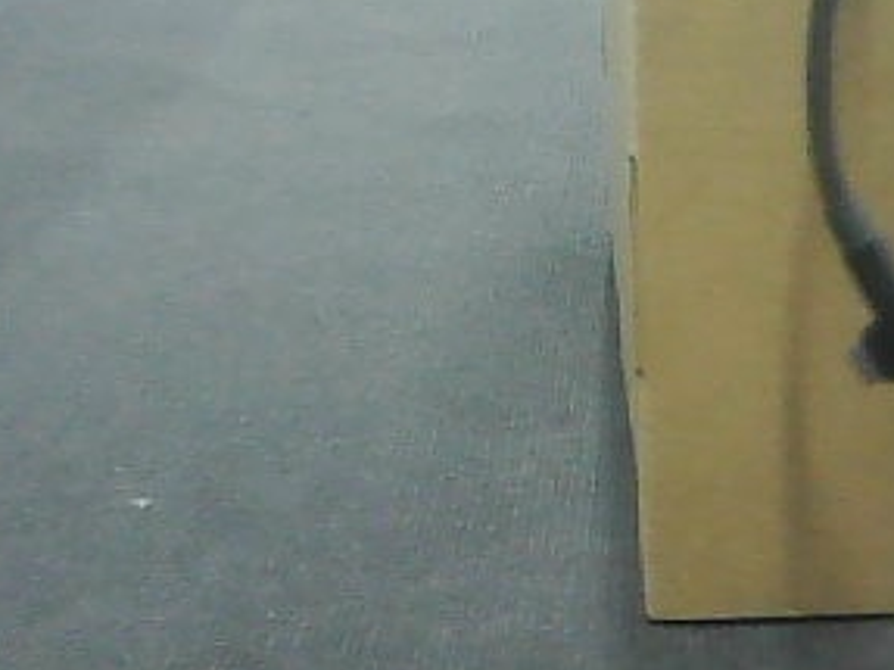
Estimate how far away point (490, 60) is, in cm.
74.6
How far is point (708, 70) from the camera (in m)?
0.263
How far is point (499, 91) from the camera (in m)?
0.705
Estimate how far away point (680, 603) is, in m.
0.303
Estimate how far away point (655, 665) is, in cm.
30.2
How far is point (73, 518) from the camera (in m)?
0.363
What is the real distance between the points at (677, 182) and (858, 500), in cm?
7.2
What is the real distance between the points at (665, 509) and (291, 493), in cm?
11.5
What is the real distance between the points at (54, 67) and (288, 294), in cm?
33.6
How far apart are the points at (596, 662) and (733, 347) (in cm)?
7.1
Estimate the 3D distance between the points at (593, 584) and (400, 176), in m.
0.303
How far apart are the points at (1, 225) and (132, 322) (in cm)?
11.3
